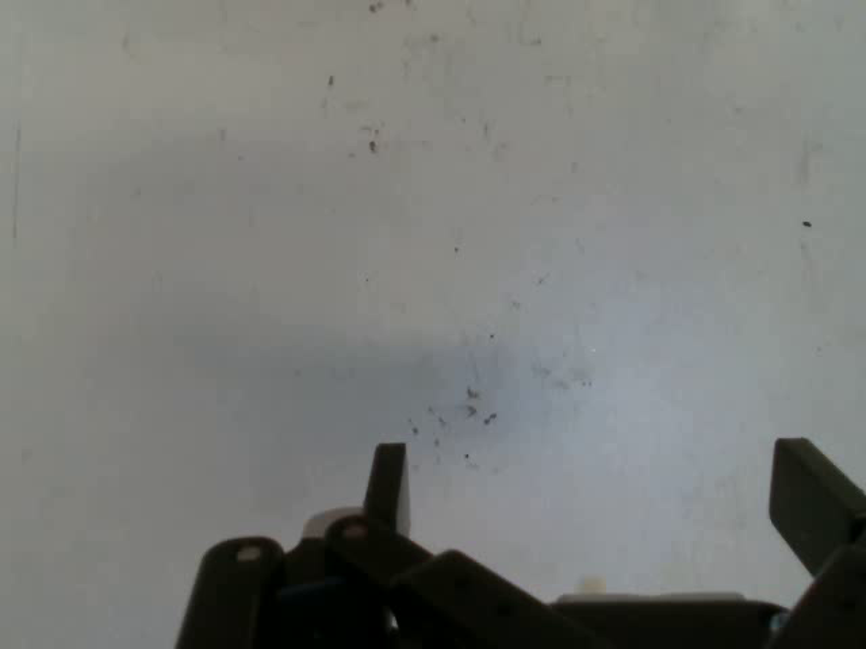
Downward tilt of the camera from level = 74 deg
